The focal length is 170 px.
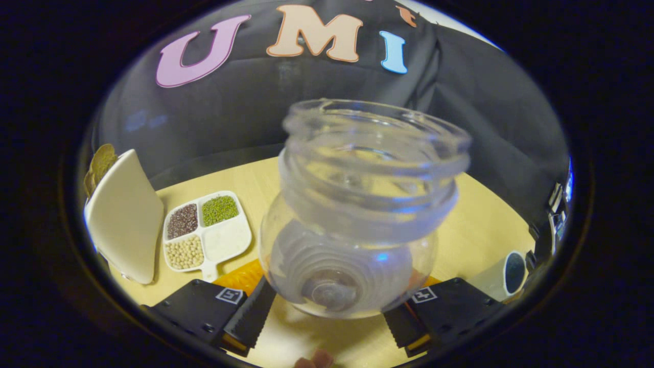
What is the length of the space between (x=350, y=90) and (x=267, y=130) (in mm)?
341

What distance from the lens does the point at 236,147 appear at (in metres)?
0.430

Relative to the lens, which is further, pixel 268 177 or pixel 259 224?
pixel 268 177

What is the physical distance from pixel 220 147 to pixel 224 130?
0.206ft

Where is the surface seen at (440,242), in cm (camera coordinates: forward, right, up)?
(22.8, 18.5, -10.0)

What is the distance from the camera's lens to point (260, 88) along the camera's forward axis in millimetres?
354

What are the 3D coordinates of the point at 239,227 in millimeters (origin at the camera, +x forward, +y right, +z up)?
(201, -125, -59)

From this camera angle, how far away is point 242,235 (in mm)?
192

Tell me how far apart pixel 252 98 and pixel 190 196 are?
334 millimetres

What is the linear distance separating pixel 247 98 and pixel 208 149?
0.665 ft

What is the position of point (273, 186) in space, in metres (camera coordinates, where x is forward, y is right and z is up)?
(0.305, -0.109, 0.009)

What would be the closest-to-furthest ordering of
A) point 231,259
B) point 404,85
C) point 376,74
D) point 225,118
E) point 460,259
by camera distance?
point 231,259, point 460,259, point 225,118, point 376,74, point 404,85

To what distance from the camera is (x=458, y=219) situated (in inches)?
10.77

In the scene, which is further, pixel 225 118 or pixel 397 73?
pixel 397 73

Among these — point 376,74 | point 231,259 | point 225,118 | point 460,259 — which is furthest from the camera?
point 376,74

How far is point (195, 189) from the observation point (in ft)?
0.878

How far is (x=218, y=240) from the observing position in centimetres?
17.6

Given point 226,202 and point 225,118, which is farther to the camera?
point 225,118

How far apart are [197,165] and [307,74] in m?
0.462

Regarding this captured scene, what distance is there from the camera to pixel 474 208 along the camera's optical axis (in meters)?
0.306

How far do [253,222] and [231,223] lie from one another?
0.110 feet

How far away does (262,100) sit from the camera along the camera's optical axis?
1.253ft

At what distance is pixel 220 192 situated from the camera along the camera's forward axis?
0.818ft
